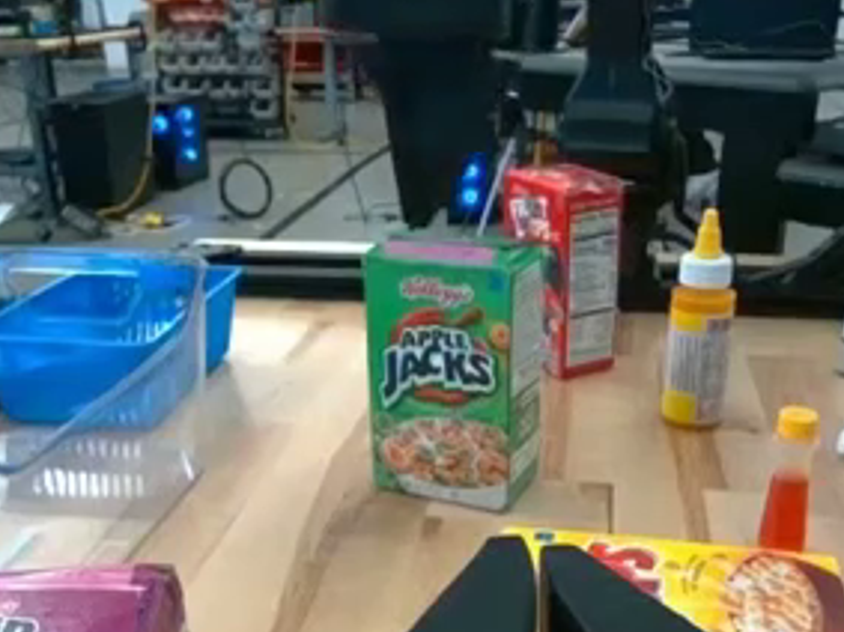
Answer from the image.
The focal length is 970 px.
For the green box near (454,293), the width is 8.5cm.
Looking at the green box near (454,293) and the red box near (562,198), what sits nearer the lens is the green box.
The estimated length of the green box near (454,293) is 13.5cm.
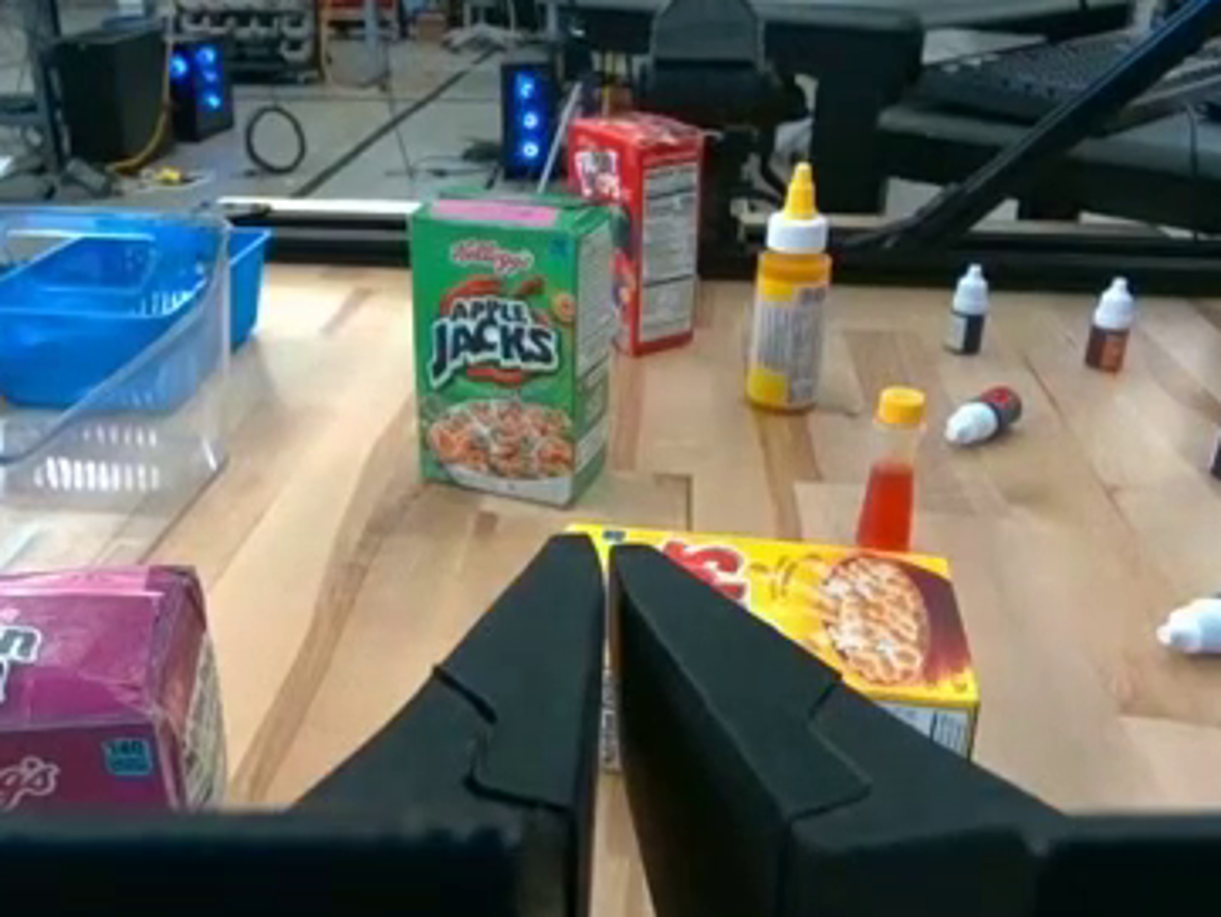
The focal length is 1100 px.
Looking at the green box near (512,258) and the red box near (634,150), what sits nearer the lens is the green box.
